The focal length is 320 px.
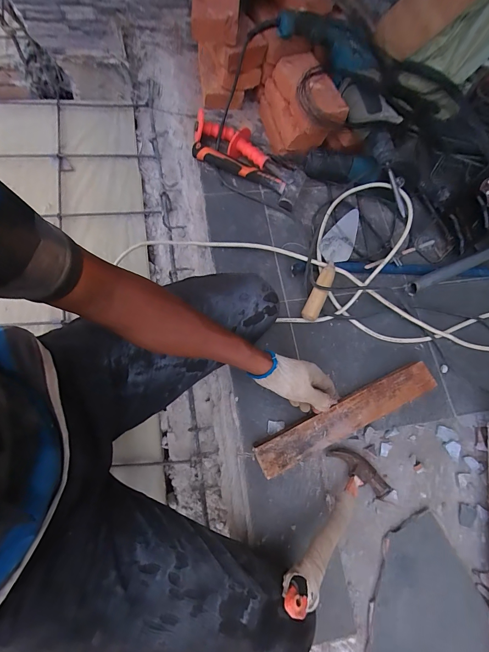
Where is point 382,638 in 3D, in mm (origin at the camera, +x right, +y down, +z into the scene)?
(221, 502, 516)

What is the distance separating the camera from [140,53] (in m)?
0.80

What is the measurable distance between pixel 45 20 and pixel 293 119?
589 millimetres

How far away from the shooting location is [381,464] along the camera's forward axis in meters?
0.62

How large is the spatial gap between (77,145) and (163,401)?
2.535 ft

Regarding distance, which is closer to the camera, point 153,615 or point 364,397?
point 153,615

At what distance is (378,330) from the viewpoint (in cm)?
69.6

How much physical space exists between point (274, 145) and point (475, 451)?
80.7 centimetres

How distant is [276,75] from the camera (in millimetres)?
701

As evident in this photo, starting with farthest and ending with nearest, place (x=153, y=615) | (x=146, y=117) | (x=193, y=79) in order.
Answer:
(x=146, y=117) → (x=193, y=79) → (x=153, y=615)

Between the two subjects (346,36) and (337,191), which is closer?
(346,36)

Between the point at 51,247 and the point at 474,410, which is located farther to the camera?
the point at 474,410

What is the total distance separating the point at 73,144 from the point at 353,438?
3.292 ft

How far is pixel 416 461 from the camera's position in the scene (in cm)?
62.8

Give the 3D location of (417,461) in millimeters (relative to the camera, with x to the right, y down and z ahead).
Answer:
(339, 265, 628)

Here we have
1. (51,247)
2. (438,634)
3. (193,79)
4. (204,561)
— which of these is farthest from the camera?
(193,79)

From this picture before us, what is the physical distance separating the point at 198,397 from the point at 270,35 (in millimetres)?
776

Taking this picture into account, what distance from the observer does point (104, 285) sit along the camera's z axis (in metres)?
0.38

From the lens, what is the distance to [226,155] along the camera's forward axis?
29.71 inches

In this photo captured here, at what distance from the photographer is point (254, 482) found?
58.5 cm

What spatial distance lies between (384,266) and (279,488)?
515mm

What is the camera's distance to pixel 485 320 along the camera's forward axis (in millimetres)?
714

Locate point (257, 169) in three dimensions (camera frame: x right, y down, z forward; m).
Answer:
(0.031, -0.365, 0.746)
